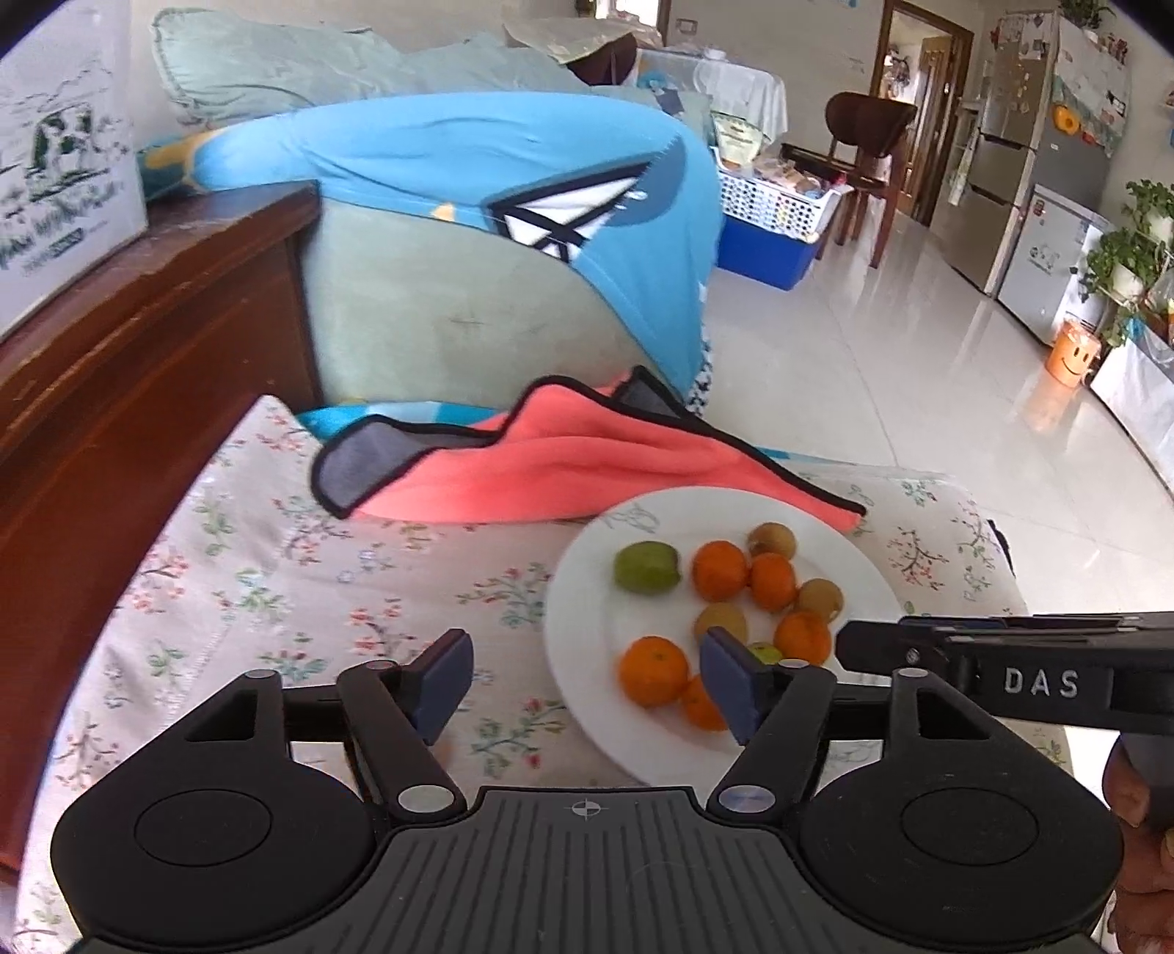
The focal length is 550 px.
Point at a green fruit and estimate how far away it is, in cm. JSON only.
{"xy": [646, 568], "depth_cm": 28.1}
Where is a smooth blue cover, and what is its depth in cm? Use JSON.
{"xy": [454, 157], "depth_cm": 29.9}
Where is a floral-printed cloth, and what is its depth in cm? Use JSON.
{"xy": [250, 577], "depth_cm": 27.5}
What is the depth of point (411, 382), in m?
0.426
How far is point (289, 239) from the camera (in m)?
0.331
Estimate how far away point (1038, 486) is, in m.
1.034
